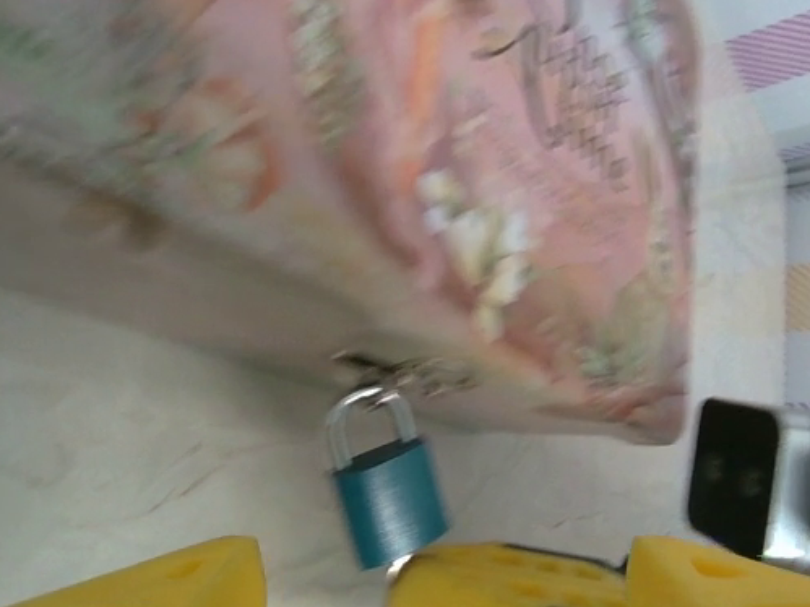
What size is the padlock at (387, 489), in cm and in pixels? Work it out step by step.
Actual span ≈ 4.0 cm
Edges: (359, 390), (407, 555)
Span in pixels = √((407 - 359)² + (555 - 390)²) = 172 px
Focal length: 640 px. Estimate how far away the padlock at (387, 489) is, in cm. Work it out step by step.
Depth = focal length × actual span / span in pixels = 640 × 4.0 / 172 = 14.9 cm
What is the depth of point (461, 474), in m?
0.260
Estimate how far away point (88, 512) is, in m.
0.152
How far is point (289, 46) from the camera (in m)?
0.100
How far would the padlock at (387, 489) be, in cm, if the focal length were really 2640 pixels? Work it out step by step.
Depth = focal length × actual span / span in pixels = 2640 × 4.0 / 172 = 61.4 cm
